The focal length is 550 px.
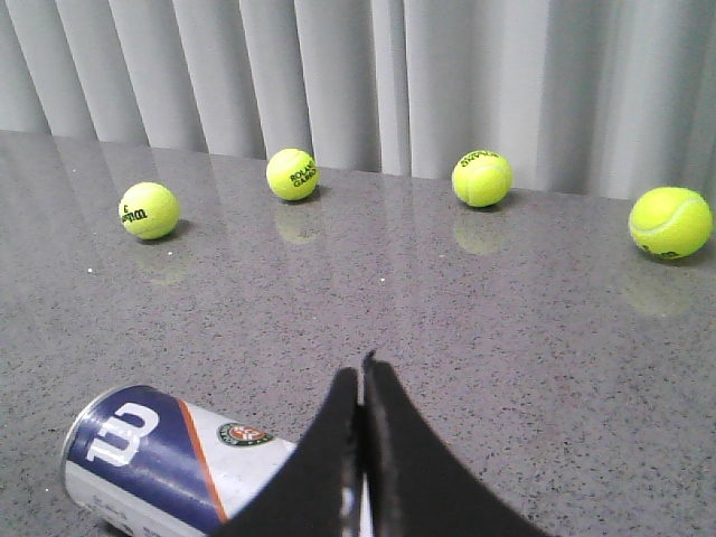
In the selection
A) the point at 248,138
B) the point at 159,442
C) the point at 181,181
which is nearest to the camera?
the point at 159,442

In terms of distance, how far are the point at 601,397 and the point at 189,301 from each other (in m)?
0.375

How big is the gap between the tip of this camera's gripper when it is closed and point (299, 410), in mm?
299

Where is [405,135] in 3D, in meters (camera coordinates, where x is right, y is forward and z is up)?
(0.071, 0.768, 0.167)

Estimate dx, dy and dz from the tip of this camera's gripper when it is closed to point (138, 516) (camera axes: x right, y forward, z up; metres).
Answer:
(-0.109, 0.156, -0.096)

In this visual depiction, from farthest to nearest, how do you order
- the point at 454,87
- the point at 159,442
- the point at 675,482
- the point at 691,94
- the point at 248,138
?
the point at 248,138 > the point at 454,87 > the point at 691,94 > the point at 675,482 > the point at 159,442

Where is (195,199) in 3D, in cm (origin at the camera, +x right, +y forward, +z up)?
(-22.5, 78.0, 7.9)

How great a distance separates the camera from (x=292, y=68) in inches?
31.98

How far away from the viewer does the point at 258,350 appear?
0.466 metres

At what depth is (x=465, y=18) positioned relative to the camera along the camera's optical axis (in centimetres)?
67.0

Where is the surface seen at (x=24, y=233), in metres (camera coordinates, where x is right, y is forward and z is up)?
(-0.435, 0.732, 0.029)

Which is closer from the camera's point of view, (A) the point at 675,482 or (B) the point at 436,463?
(B) the point at 436,463

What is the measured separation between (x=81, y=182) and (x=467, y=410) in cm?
75.5

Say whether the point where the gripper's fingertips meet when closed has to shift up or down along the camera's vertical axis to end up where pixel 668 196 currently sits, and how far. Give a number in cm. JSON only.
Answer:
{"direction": "up", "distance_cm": 8.6}

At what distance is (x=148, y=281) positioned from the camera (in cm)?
58.8

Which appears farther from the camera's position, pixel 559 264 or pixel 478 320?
pixel 559 264

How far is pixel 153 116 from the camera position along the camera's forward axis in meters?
1.024

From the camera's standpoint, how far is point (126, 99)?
1053 millimetres

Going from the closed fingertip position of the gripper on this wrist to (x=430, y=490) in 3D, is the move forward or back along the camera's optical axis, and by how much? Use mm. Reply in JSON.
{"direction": "back", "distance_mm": 47}

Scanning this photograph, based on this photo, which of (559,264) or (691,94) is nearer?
(559,264)

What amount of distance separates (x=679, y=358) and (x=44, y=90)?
1171 millimetres

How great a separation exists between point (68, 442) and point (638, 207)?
0.505m

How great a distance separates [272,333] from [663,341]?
0.316 meters

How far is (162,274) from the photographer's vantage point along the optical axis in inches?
23.61

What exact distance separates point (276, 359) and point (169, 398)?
0.146 meters

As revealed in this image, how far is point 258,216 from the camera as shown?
27.97 inches

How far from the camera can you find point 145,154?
991 mm
